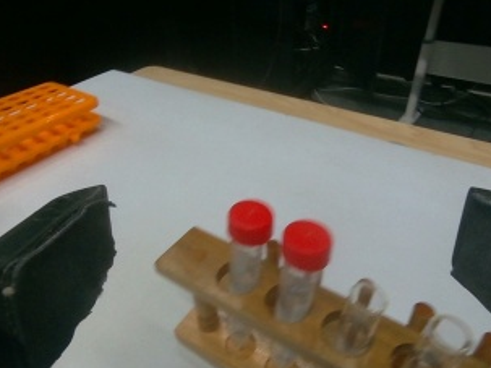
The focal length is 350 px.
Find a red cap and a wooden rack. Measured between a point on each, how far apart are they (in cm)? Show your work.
Red cap: pixel (307, 240), depth ≈ 14.2 cm
Wooden rack: pixel (192, 265), depth ≈ 19.2 cm
Gap in the image plane ≈ 5.8 cm
Depth gap = 19.2 - 14.2 = 5.0 cm
Distance = sqrt(gap in the image plane^2 + depth gap^2) = sqrt(5.8^2 + 5.0^2) = 7.7 cm
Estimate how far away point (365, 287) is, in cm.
14.8
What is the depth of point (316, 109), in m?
0.565
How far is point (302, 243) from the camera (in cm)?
14.0
